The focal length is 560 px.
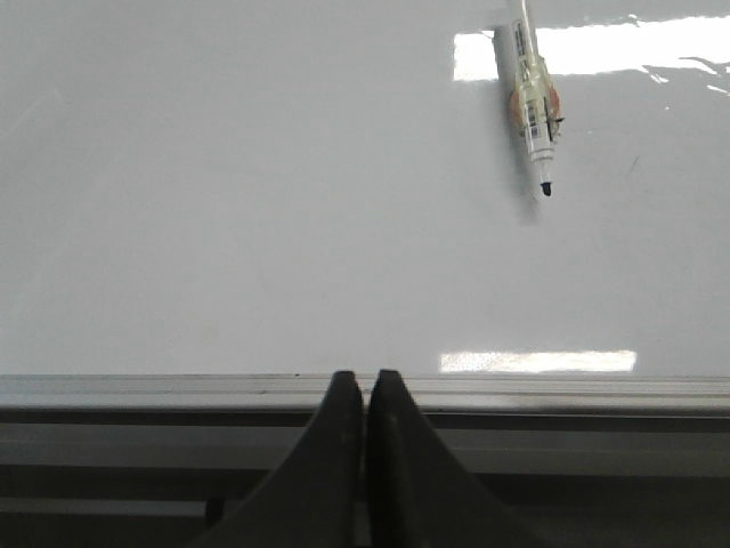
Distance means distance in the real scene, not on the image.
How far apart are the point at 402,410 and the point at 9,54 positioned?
42.0 cm

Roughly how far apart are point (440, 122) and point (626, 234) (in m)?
0.130

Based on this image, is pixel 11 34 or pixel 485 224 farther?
pixel 11 34

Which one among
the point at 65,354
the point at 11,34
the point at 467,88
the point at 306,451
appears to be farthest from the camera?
the point at 11,34

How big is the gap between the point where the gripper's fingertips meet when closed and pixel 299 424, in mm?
226

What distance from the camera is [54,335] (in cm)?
33.7

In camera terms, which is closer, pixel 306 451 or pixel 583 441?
pixel 306 451

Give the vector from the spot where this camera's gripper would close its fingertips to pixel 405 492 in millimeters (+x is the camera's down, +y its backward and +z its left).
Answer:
(-2, 44, -5)

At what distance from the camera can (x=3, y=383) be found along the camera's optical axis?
0.330 meters

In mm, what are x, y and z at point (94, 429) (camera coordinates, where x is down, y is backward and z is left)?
(107, -339, 162)

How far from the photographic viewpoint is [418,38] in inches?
14.76

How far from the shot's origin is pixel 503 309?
0.326 meters

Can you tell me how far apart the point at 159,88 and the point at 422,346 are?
241 millimetres

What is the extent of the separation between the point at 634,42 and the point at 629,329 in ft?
0.605

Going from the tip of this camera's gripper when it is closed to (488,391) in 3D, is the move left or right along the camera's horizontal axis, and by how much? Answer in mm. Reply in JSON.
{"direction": "right", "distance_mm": 69}

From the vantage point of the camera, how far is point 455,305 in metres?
0.328

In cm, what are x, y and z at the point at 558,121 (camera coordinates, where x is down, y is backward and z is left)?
(-7.8, -34.2, -11.6)

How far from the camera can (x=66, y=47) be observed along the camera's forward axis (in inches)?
15.29

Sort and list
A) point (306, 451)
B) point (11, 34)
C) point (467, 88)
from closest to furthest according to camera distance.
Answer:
1. point (306, 451)
2. point (467, 88)
3. point (11, 34)

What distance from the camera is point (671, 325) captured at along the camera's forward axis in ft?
1.047

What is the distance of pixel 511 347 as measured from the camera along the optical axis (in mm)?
320

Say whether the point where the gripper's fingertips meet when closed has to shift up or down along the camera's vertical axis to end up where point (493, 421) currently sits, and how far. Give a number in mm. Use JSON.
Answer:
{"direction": "down", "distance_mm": 62}

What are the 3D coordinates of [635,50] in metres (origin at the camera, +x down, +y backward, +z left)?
(-0.128, -0.362, -0.172)

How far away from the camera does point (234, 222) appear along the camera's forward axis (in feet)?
1.144

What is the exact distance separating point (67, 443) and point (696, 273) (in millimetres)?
388

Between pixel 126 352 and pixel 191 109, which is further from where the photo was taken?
pixel 191 109

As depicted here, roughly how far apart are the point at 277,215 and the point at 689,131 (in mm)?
257
